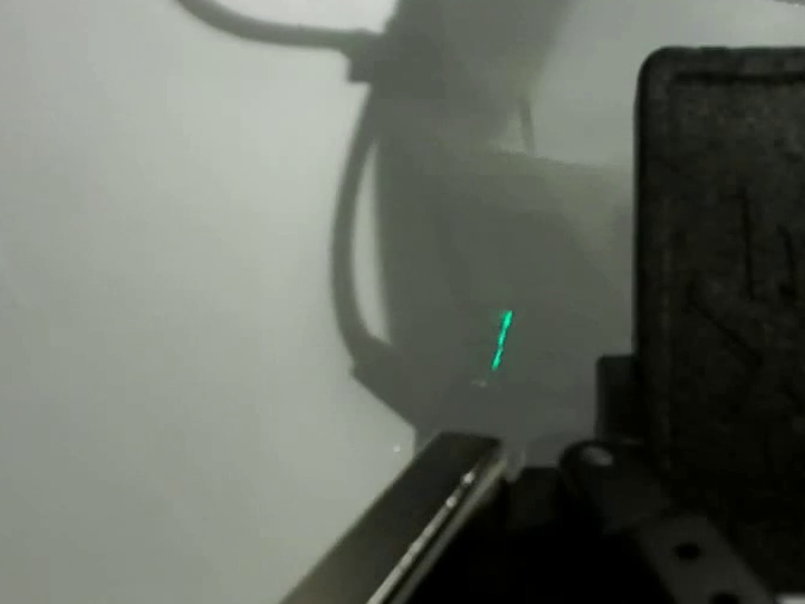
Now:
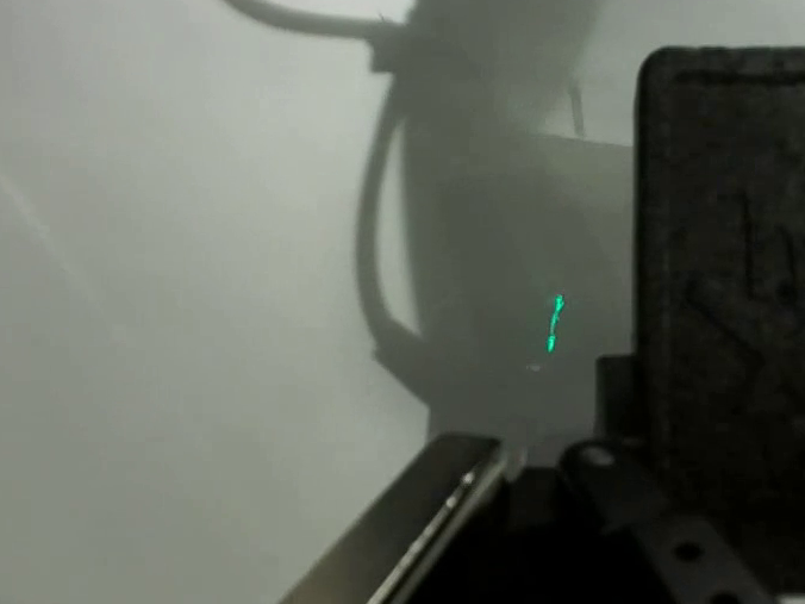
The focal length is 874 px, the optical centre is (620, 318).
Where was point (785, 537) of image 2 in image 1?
moved
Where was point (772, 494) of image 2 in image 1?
moved
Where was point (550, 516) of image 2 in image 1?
on the gripper
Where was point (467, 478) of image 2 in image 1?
on the gripper
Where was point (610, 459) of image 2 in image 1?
on the gripper
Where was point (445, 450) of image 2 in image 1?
on the gripper
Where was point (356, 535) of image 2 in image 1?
on the gripper
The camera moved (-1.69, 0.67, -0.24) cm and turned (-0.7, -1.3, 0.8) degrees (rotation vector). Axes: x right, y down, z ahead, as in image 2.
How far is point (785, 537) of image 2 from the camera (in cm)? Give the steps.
Same point in image 1: it moved, so can't triangulate
Depth ≈ 15.6 cm
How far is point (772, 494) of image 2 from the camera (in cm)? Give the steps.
Same point in image 1: it moved, so can't triangulate
Depth ≈ 15.6 cm
